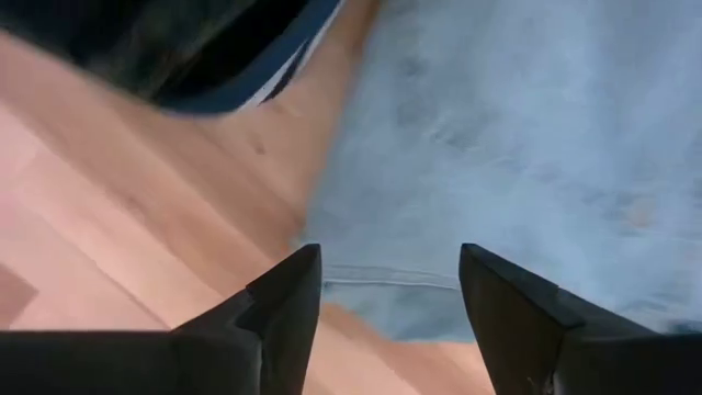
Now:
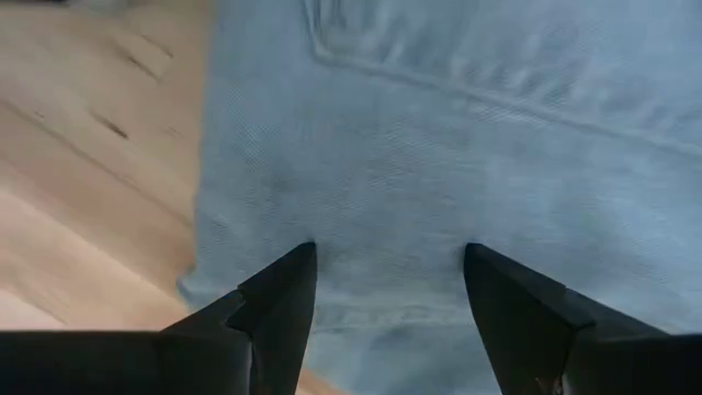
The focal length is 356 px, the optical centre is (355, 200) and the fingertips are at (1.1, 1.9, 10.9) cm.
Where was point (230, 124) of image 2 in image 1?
[348, 158]
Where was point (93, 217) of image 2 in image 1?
[227, 198]
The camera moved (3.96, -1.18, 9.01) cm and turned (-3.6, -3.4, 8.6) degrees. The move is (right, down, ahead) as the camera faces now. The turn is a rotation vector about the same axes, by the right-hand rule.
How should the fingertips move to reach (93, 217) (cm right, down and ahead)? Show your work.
Same point in image 1: (227, 198)
Lens distortion: small
Corrected for the turn = (227, 198) rotated by (3.6, 3.4, -8.6) degrees = (250, 193)
Shift in x = 250 - 93 = 157 px
Pixels from centre = 250 - 355 = -105 px
Depth = (focal length · move right - pixels from centre · move ahead) / shift = (356 · 3.96 - (-105) · 9.01) / 157 = (1409.76 - (-946.05)) / 157 = 2355.81 / 157 = 15.0 cm
Right of the camera ≈ -11.2 cm
Down from the camera ≈ 0.7 cm
Offset = (right, down, depth) - fingertips = (-11.2, 0.7, 15.0) - (1.1, 1.9, 10.9) = (-12.3, -1.2, 4.1) cm
Between the fingers? no
